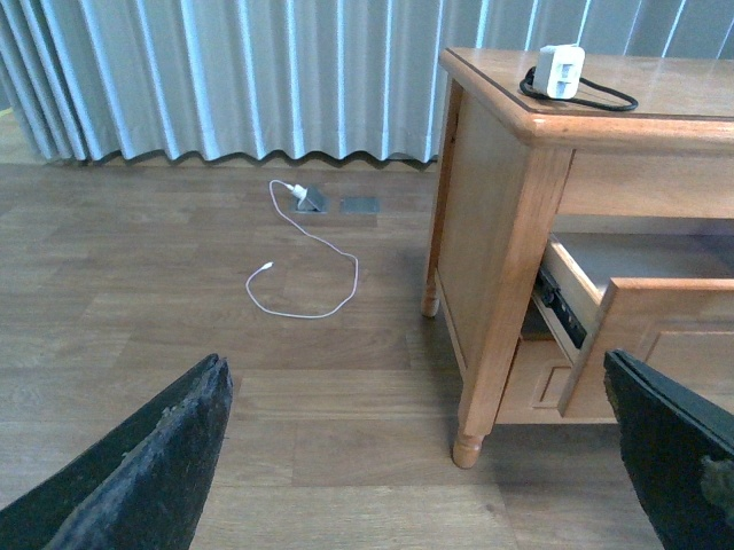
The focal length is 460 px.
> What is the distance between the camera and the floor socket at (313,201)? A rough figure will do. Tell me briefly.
1466 mm from the camera.
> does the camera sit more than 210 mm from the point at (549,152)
yes
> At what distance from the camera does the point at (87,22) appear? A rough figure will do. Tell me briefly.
1403 mm.
